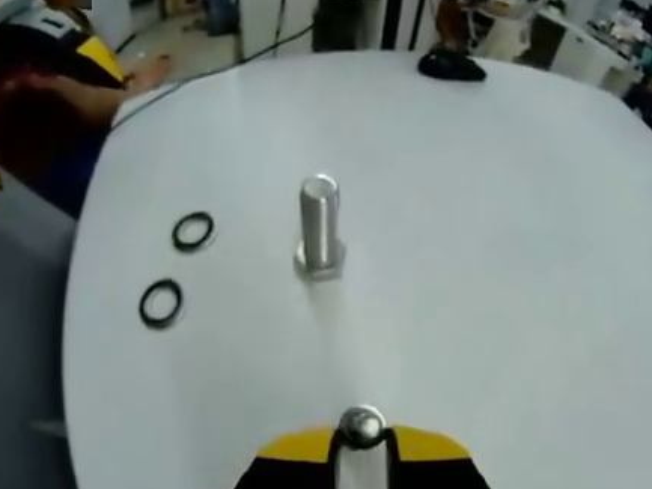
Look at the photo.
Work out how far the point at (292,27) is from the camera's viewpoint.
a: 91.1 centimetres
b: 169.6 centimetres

b

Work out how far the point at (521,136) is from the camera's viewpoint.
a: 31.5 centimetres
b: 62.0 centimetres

a

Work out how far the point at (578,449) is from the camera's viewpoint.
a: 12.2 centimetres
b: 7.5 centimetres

a

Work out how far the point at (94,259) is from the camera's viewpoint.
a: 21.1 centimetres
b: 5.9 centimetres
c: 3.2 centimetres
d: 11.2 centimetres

a

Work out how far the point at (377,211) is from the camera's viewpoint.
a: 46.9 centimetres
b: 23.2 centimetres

b

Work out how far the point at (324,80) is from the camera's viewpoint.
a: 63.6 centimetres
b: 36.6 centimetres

b

